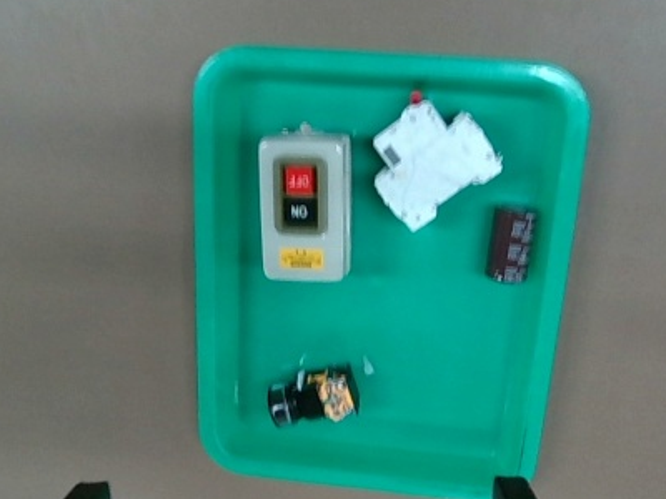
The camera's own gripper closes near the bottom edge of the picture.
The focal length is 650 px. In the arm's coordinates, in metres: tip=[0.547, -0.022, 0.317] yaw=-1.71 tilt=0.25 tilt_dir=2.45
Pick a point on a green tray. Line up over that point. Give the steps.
Green tray: pixel (458, 345)
Going straight down, the gripper lands at: (387, 212)
Error right in the image: about 0.052 m
Error up in the image: about -0.112 m
Image right, in the arm's axes = (cos(yaw), sin(yaw)) = (cos(-1.71), sin(-1.71)) = (-0.139, -0.990)
Image up, in the arm's axes = (-sin(yaw), cos(yaw)) = (0.990, -0.139)
Move = error right * image right + error up * image up = 0.052 * (-0.139, -0.990) + (-0.112) * (0.990, -0.139) = (-0.118, -0.036) m
New position = tip + move = (0.547, -0.022) + (-0.118, -0.036) = (0.429, -0.058) m
Length of the move = sqrt((-0.118)^2 + (-0.036)^2) = 0.123 m
Lined up before the move (within 0.02 m)? 0.123 >= 0.02, so no
